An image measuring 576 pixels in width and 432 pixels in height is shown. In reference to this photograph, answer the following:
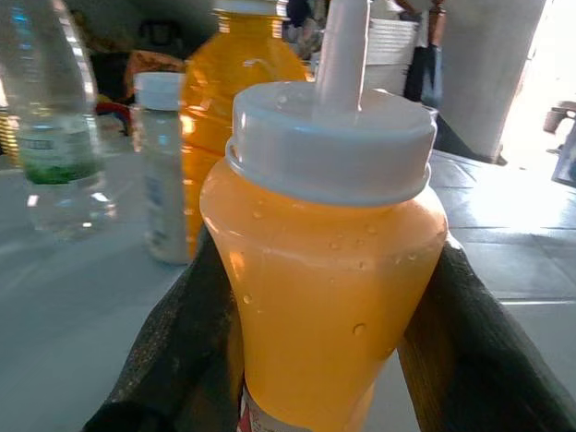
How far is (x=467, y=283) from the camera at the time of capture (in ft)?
0.205

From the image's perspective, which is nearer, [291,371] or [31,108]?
[291,371]

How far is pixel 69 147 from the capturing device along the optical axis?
0.268 metres

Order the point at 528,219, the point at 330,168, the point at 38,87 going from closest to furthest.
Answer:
the point at 330,168 < the point at 38,87 < the point at 528,219

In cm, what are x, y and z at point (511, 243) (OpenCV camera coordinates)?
(20.9, 2.5, 34.3)

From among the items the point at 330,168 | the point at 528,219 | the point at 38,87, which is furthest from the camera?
the point at 528,219

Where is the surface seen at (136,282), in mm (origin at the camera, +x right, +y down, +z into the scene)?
(-106, 46, 259)

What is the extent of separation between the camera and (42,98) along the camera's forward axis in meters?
0.249

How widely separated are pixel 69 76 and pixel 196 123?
0.151m

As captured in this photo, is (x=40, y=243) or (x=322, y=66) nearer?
(x=322, y=66)

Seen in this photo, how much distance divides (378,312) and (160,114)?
0.205 metres

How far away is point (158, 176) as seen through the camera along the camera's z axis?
0.777 ft

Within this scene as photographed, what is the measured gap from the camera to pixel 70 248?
0.952 ft

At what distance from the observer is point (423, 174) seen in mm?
61

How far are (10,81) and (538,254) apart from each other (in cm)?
43.1

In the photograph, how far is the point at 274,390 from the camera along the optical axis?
0.075 metres

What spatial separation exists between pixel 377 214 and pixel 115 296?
0.231 meters

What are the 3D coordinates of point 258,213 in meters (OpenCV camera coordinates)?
(-0.005, 0.000, 0.061)

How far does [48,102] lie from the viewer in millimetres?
252

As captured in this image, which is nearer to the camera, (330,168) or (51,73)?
(330,168)

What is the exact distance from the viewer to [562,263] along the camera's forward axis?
1.034ft

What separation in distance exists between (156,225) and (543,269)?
0.310 m

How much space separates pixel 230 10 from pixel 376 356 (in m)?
0.151
